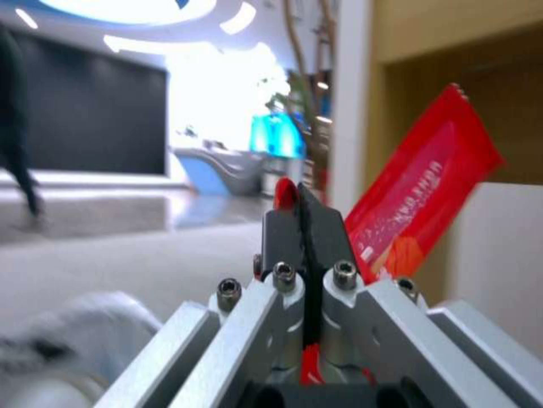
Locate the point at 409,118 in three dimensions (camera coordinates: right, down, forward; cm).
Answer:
(20.3, -9.5, 40.1)

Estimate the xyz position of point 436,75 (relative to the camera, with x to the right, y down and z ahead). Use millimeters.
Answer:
(245, -143, 401)

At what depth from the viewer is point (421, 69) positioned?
392 mm

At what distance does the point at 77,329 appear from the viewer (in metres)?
0.271

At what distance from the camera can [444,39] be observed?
1.058ft

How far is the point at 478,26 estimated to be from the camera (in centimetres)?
29.7

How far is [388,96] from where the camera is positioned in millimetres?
384

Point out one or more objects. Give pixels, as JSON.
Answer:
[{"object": "long red wrapper", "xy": [421, 187]}]

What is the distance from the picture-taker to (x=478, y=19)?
0.294 m

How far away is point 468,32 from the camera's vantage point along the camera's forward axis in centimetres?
30.5

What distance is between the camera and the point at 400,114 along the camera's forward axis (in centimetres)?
39.4
